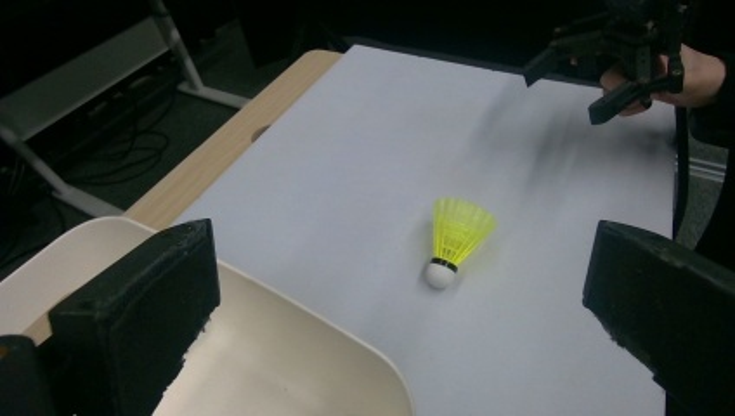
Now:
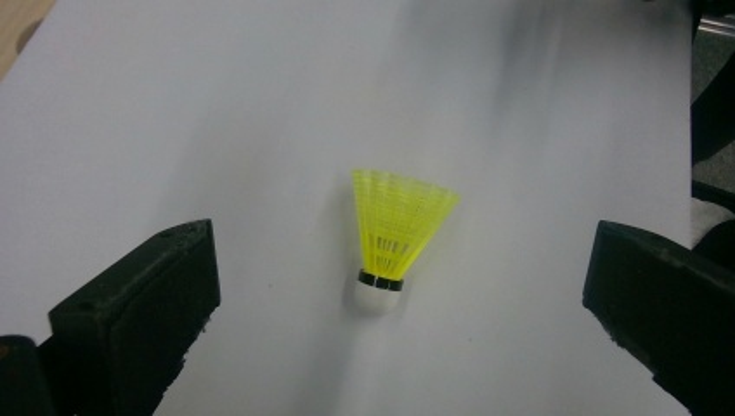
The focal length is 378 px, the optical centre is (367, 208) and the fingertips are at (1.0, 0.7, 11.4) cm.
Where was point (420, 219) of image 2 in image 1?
[471, 227]
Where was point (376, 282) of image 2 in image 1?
[441, 262]
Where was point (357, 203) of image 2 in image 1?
[435, 218]
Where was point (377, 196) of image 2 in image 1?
[446, 211]
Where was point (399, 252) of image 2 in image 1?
[457, 246]
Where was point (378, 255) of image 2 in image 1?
[444, 247]
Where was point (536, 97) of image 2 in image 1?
[558, 179]
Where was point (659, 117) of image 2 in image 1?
[646, 198]
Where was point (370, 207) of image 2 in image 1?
[442, 218]
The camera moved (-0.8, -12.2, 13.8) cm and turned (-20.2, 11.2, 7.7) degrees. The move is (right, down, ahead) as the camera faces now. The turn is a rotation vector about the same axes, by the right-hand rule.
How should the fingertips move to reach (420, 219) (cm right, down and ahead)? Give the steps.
Same point in image 1: (471, 227)
Lens distortion: small
Corrected for the turn = (471, 227) rotated by (20.2, -11.2, -7.7) degrees = (390, 82)
Parallax in y = 82 − 219 = -137 px
Pixels from centre = 82 − 208 = -126 px
Depth = (focal length × move down − pixels from centre × move ahead) / parallax = (378 × (-12.2) − (-126) × 13.8) / (-137) = (-4611.6 − (-1738.8)) / (-137) = -2872.8 / (-137) = 21.0 cm
Right of the camera = (x − centre x) × depth / focal length = (420 − 367) × 21.0 / 378 = 2.9 cm
Down from the camera = (y − centre y) × depth / focal length = (219 − 208) × 21.0 / 378 = 0.6 cm
From the fingertips = (right, down, depth) − fingertips = (2.9, 0.6, 21.0) − (1.0, 0.7, 11.4) = (1.9, -0.1, 9.6) cm
Between the fingers? no
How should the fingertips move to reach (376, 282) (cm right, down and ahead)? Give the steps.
Same point in image 1: (441, 262)
Lens distortion: small
Corrected for the turn = (441, 262) rotated by (20.2, -11.2, -7.7) degrees = (364, 122)
Parallax in y = 122 − 282 = -160 px
Pixels from centre = 122 − 208 = -86 px
Depth = (focal length × move down − pixels from centre × move ahead) / parallax = (378 × (-12.2) − (-86) × 13.8) / (-160) = (-4611.6 − (-1186.8)) / (-160) = -3424.8 / (-160) = 21.4 cm
Right of the camera = (x − centre x) × depth / focal length = (376 − 367) × 21.4 / 378 = 0.5 cm
Down from the camera = (y − centre y) × depth / focal length = (282 − 208) × 21.4 / 378 = 4.2 cm
From the fingertips = (right, down, depth) − fingertips = (0.5, 4.2, 21.4) − (1.0, 0.7, 11.4) = (-0.5, 3.5, 10.0) cm
Between the fingers? no
